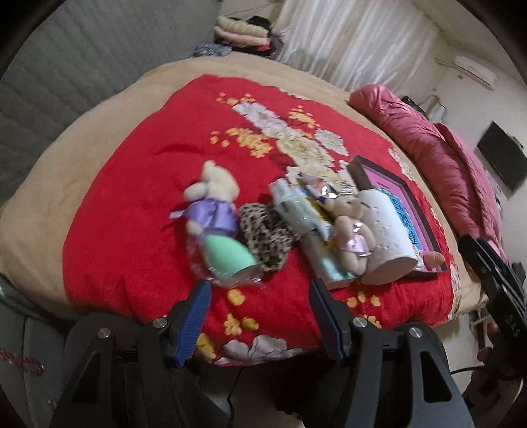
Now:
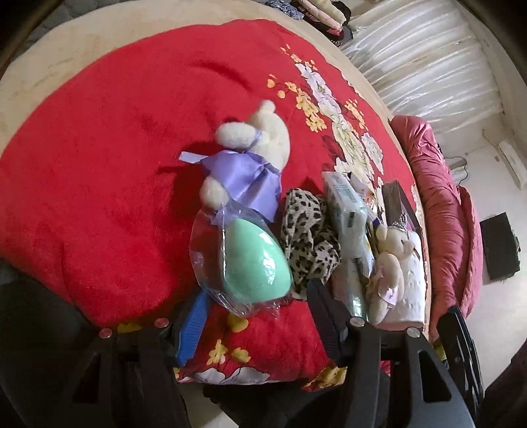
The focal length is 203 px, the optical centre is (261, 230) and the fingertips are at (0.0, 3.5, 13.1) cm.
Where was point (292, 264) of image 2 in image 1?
[259, 250]
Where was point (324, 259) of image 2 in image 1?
[276, 239]
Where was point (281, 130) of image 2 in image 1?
[222, 175]
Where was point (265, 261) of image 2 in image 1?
[233, 254]
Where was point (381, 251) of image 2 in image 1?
[335, 217]
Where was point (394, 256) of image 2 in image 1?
[344, 216]
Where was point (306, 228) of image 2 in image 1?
[257, 225]
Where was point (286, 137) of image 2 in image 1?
[228, 177]
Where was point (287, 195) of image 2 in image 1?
[238, 211]
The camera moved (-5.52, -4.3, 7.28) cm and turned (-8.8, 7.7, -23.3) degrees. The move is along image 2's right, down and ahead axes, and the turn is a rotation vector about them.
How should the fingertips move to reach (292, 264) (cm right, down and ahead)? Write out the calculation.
Match in image 1: (259, 250)
Lens distortion: small
Without the rotation = (259, 250) rotated by (8.8, -7.7, 23.3) degrees = (231, 212)
Parallax in x = 231 − 292 = -61 px
Pixels from centre = 231 − 261 = -30 px
Depth = (focal length × move right − pixels from centre × move ahead) / parallax = (203 × (-5.52) − (-30) × 7.28) / (-61) = (-1120.56 − (-218.4)) / (-61) = -902.16 / (-61) = 14.8 cm
Right of the camera = (x − centre x) × depth / focal length = (292 − 261) × 14.8 / 203 = 2.3 cm
Down from the camera = (y − centre y) × depth / focal length = (264 − 230) × 14.8 / 203 = 2.5 cm
Offset = (right, down, depth) − fingertips = (2.3, 2.5, 14.8) − (0.0, 3.5, 13.1) = (2.3, -1.0, 1.7) cm
Between the fingers? no
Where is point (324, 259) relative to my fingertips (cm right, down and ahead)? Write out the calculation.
Match in image 1: (276, 239)
Lens distortion: small
Without the rotation = (276, 239) rotated by (8.8, -7.7, 23.3) degrees = (251, 208)
Parallax in x = 251 − 324 = -73 px
Pixels from centre = 251 − 261 = -10 px
Depth = (focal length × move right − pixels from centre × move ahead) / parallax = (203 × (-5.52) − (-10) × 7.28) / (-73) = (-1120.56 − (-72.8)) / (-73) = -1047.76 / (-73) = 14.4 cm
Right of the camera ≈ 4.7 cm
Down from the camera ≈ 2.1 cm
Offset = (right, down, depth) − fingertips = (4.7, 2.1, 14.4) − (0.0, 3.5, 13.1) = (4.7, -1.4, 1.3) cm
Between the fingers? no
